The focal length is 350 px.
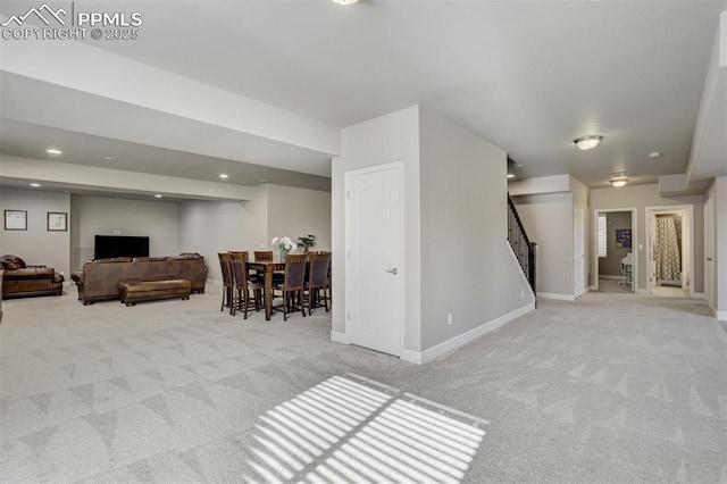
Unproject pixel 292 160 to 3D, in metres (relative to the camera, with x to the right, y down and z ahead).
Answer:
(-0.95, -1.08, 4.66)

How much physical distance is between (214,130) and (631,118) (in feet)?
15.2

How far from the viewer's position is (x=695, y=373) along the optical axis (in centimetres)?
333

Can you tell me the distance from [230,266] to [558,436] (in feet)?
17.6

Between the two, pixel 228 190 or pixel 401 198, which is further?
pixel 228 190

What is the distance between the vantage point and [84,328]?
5051mm

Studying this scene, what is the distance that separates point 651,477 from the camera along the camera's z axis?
6.17 feet

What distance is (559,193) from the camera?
7.64m

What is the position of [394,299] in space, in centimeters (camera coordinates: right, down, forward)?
(35, 63, 387)

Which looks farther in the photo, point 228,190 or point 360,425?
point 228,190

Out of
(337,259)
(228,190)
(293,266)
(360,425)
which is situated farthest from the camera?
(228,190)

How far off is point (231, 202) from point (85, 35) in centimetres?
772

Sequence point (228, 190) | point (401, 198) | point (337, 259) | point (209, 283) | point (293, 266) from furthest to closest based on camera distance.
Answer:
point (209, 283) > point (228, 190) > point (293, 266) > point (337, 259) > point (401, 198)

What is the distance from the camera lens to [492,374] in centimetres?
332

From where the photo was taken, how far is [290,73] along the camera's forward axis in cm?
297

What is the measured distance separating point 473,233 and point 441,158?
117cm

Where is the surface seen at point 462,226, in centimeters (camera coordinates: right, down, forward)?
(125, -19, 439)

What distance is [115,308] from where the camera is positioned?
6566 mm

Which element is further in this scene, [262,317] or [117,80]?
[262,317]

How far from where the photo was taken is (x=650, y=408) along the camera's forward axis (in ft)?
8.71

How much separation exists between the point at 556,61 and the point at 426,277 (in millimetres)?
2232

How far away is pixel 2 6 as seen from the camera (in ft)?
6.93

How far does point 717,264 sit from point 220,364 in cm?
769
